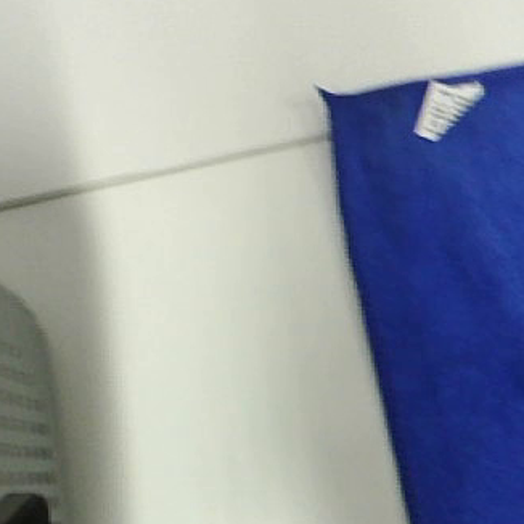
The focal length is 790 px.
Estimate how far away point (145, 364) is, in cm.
38.3
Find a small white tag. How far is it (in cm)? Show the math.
Position in the image: (447, 102)
Edges: (415, 129), (460, 84)
Size in pixels = √((460 − 415)² + (129 − 84)²) = 64 px
Real size ≈ 3.3 cm
Depth = focal length × real size ÷ size in pixels = 790 × 3.3 ÷ 64 = 40.7 cm
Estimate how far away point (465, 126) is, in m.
0.39
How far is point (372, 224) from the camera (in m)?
0.39
